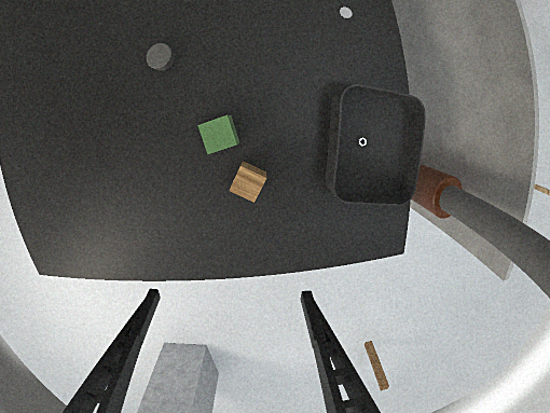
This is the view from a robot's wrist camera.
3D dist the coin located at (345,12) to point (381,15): 70mm.
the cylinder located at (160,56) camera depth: 300mm.
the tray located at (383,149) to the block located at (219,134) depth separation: 62mm.
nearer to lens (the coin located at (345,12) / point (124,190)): The coin located at (345,12).
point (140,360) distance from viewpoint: 1524mm.
